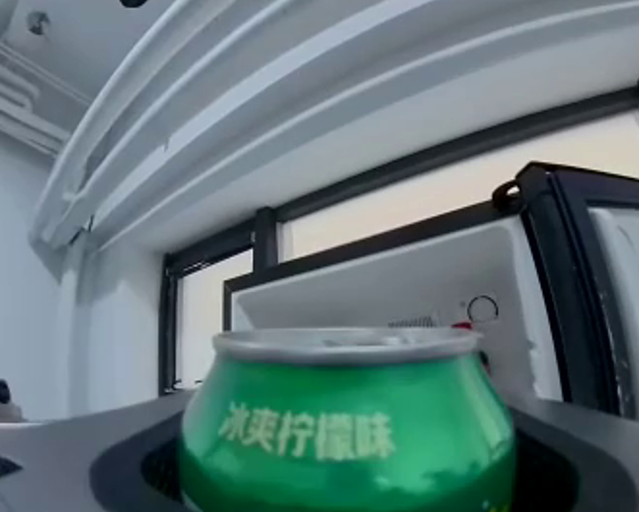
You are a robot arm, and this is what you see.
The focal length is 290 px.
Find the difference in distance from the camera, the point at (205,219) versus the point at (325,18).
(1) 0.42 m
(2) 0.73 m
(3) 0.24 m
Answer: (2)
Find the difference in distance from the camera, the point at (126,196) versus the point at (462,300).
(1) 2.37 m
(2) 1.15 m
(3) 1.65 m
Answer: (2)
Find the difference in distance from the camera, the point at (130,238) versus the point at (236,145).
(1) 0.47 m
(2) 0.29 m
Answer: (1)
If I'm looking through this camera, how far away is the point at (101,350)?
(1) 1.03 m
(2) 1.65 m
Answer: (2)
Estimate, in the real 3D scene, the distance from the point at (462,300) to the point at (101,350).
(1) 2.12 m
(2) 0.86 m
(3) 1.35 m
Answer: (1)
